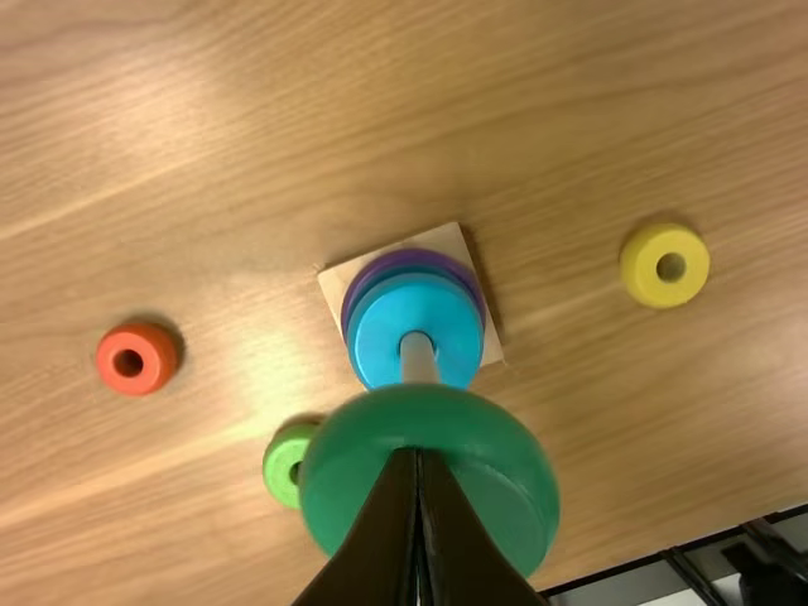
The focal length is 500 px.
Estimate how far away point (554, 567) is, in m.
0.34
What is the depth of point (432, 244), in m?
0.27
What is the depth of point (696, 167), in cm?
28.8
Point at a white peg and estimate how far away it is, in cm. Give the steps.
Location: (417, 360)
Endpoints: (400, 357), (434, 357)
Size in pixels = 434 - 400 = 34 px
Physical size ≈ 1.4 cm
Depth = focal length · physical size / size in pixels = 500 · 1.4 / 34 = 20.6 cm
